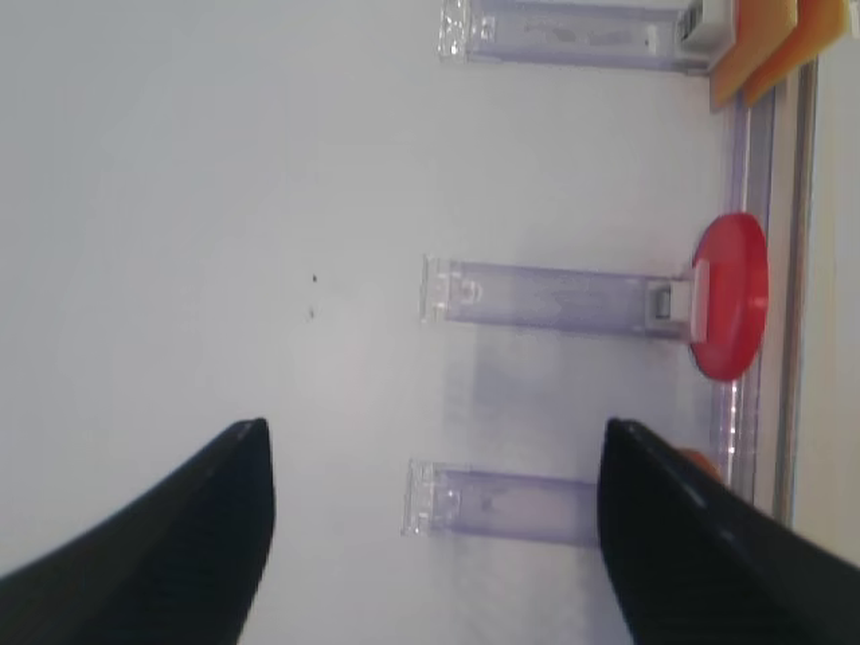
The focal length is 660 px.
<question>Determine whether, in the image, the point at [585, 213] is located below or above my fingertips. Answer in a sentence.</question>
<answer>In the image, the point at [585, 213] is above the fingertips.</answer>
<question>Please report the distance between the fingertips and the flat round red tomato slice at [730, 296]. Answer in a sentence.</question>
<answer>It measures 22.9 cm.</answer>
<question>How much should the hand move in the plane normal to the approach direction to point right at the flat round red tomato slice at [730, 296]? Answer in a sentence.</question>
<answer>The gripper should go 13.8 cm right and 4.2 cm down.</answer>
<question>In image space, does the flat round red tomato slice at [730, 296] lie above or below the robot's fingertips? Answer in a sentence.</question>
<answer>The flat round red tomato slice at [730, 296] appears above the robot's fingertips in the frame.</answer>
